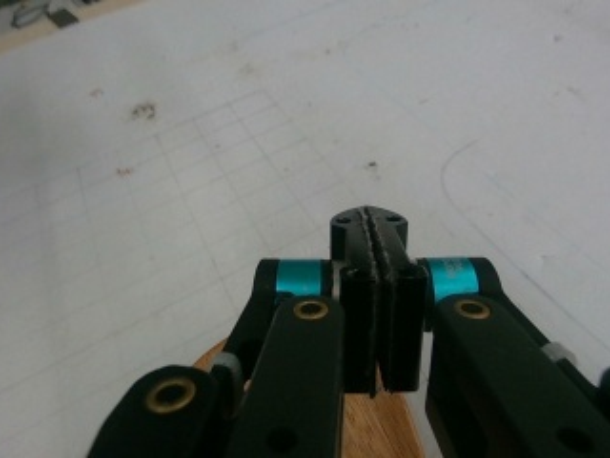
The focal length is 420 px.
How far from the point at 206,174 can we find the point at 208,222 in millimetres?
34

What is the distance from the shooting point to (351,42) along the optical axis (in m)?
0.284

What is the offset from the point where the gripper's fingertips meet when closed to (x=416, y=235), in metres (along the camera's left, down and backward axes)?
(-0.034, -0.004, -0.064)

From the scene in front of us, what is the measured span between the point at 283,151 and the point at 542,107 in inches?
5.51

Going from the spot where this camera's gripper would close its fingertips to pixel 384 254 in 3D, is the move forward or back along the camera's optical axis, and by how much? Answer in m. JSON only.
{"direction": "back", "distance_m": 0.036}

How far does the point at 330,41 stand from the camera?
29.0 cm

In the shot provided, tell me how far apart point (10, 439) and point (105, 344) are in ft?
0.138

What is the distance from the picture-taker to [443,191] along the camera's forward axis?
189mm

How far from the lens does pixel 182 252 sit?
19.2cm

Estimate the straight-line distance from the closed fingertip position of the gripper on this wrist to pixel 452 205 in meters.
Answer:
0.090

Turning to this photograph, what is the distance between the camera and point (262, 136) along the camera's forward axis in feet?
0.772

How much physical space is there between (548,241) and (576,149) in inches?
2.36

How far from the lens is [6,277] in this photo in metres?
0.200

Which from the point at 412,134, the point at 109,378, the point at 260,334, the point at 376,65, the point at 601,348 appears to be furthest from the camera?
the point at 376,65

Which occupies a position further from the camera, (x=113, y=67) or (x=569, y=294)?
(x=113, y=67)

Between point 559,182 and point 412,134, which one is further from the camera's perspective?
point 412,134

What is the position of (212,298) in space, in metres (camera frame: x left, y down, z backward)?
(0.038, 0.029, -0.174)

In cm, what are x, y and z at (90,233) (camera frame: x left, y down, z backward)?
(10.6, 0.2, -20.9)

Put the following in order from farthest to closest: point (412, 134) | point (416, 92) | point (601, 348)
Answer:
1. point (416, 92)
2. point (412, 134)
3. point (601, 348)

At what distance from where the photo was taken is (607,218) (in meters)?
0.166

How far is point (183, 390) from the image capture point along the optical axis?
0.173 feet

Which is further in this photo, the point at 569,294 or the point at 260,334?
the point at 569,294

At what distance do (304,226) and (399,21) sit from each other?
0.627ft

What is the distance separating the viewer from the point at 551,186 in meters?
0.181

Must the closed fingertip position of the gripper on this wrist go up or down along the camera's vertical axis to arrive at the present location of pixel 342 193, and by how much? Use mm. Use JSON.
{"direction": "up", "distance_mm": 23}

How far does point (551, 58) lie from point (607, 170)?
0.096m

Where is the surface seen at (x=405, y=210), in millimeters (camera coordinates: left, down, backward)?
(-45, -8, -185)
